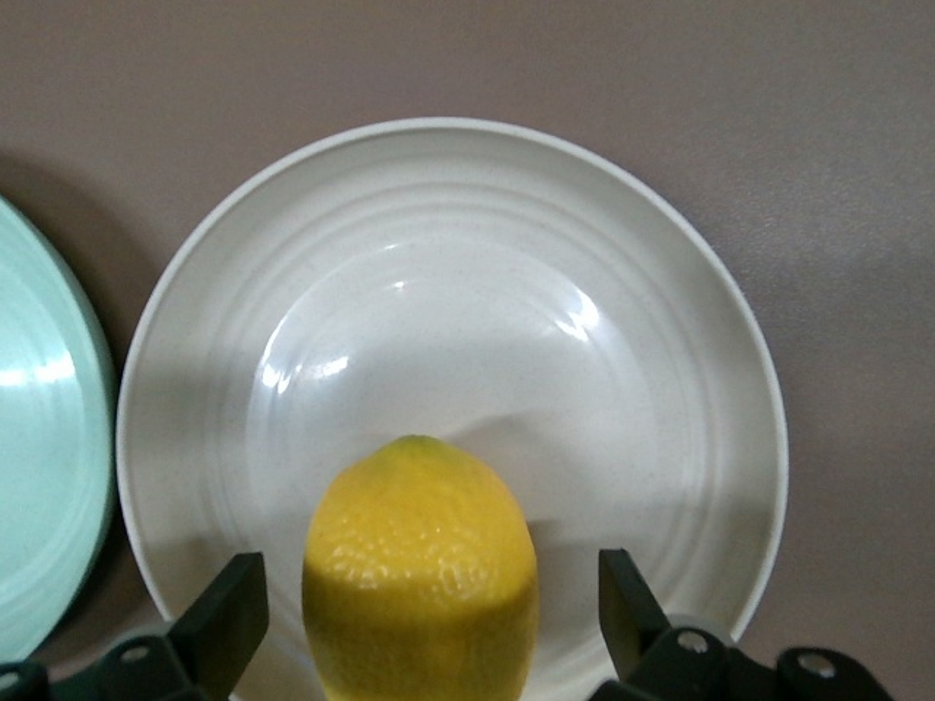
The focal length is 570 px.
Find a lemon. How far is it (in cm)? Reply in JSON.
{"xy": [420, 583], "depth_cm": 12.2}
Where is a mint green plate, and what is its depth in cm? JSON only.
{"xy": [56, 368], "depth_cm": 19.5}
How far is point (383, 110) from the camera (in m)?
0.180
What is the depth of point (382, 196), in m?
0.169
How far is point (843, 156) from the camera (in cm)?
16.3
